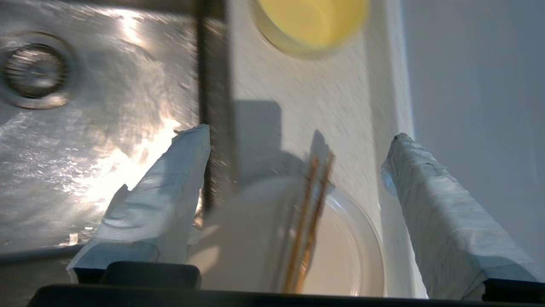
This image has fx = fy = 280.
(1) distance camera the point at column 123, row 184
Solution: Approximately 17.0in
